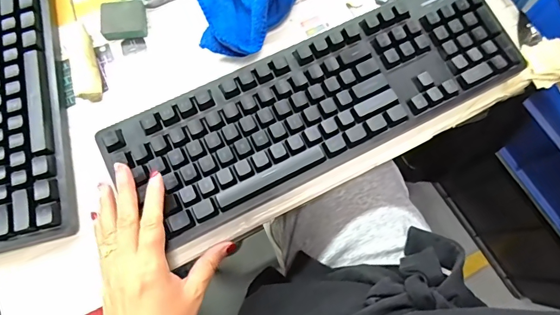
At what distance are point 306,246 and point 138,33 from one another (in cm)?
31.1

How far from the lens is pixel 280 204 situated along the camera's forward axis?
409mm

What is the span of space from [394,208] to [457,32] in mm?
206

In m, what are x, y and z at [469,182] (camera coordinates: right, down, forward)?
(0.458, 0.061, 0.938)

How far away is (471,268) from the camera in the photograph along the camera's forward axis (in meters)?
1.053

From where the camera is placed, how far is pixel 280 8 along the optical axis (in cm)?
43.4

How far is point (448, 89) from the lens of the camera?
40.2cm

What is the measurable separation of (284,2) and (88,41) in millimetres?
222

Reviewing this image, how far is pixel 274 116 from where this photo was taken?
0.392 m

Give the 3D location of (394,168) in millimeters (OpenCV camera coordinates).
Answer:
(146, 14, 495)

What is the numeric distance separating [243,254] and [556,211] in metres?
0.732

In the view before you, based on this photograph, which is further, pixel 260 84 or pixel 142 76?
pixel 142 76

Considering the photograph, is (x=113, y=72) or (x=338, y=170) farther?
(x=113, y=72)

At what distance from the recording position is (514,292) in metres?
1.015

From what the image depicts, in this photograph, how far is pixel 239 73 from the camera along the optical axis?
398mm

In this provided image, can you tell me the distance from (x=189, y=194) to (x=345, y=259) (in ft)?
0.613

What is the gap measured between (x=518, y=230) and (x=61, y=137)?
90.2cm

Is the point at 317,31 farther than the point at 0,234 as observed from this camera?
Yes

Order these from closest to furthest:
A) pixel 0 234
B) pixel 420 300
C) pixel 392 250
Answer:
pixel 420 300
pixel 0 234
pixel 392 250

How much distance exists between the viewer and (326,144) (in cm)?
39.1

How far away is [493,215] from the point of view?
0.934 meters

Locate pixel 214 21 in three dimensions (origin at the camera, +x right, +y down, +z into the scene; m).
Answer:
(-0.067, -0.141, 0.406)

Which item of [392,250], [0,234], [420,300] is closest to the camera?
[420,300]
